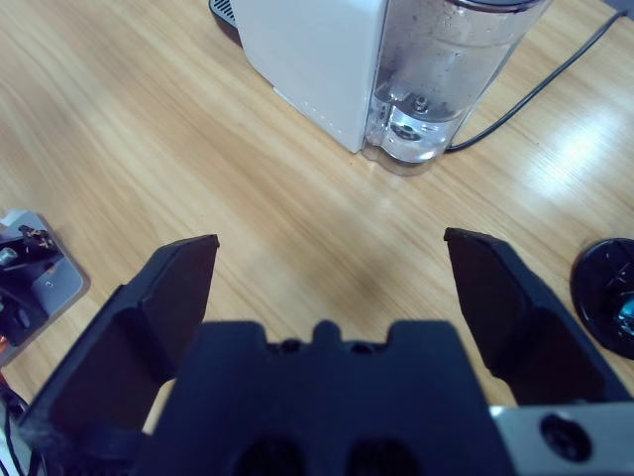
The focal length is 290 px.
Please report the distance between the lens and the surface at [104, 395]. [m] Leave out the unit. 0.063
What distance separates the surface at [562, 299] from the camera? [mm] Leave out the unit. 263
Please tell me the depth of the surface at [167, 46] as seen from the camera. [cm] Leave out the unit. 35.3
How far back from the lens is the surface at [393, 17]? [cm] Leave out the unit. 17.1
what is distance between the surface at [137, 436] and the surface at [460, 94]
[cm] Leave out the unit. 24.0
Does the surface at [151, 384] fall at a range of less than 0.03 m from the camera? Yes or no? No
